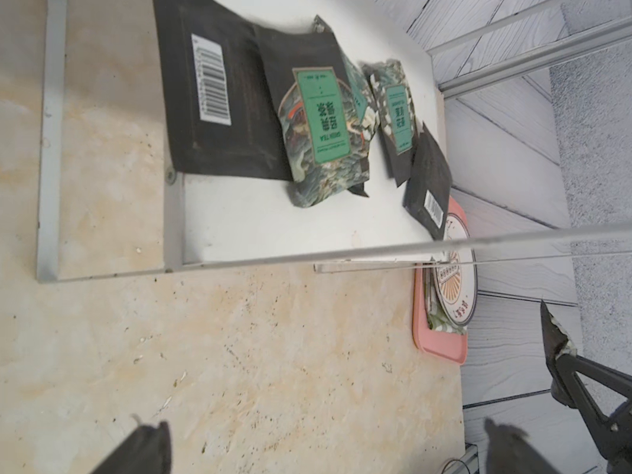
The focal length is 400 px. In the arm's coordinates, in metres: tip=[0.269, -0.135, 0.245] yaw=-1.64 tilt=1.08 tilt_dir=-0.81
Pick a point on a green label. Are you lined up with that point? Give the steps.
Green label: at (319, 90)
Spot straight below the gripper: (5, 365)
Error right in the image ≈ 0.079 m
Error up in the image ≈ 0.141 m
Image right, in the arm's axes = (cos(yaw), sin(yaw)) = (cos(-1.64), sin(-1.64)) = (-0.069, -0.998)
Image up, in the arm's axes = (-sin(yaw), cos(yaw)) = (0.998, -0.069)
Move = error right · image right + error up · image up = 0.079 · (-0.069, -0.998) + 0.141 · (0.998, -0.069) = (0.135, -0.089) m
Goal = tip + move = (0.269, -0.135) + (0.135, -0.089) = (0.404, -0.224) m
Distance to move = √(0.135² + (-0.089)²) = 0.162 m
Lined up (within 0.02 m)? 0.162 ≥ 0.02, so no
